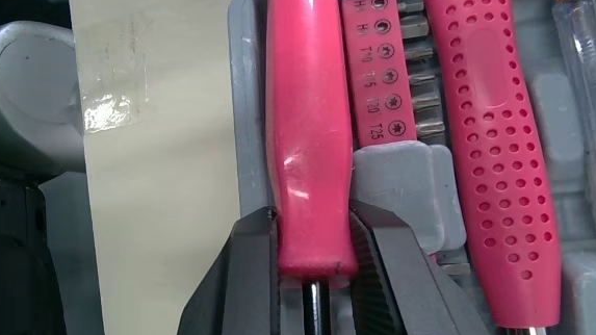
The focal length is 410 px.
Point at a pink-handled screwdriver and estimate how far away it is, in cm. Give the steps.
Location: (311, 138)
Endpoints: (276, 203), (347, 200)
Size in pixels = √((347 - 276)² + (203 - 200)²) = 71 px
Real size ≈ 1.6 cm
Distance = focal length × real size / size in pixels = 410 × 1.6 / 71 = 9.2 cm
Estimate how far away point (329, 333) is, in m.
0.085
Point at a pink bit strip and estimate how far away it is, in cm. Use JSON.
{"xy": [387, 66], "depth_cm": 11.8}
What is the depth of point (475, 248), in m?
0.108
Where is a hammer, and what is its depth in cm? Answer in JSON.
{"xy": [481, 118], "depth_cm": 10.9}
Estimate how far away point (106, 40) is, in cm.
15.8
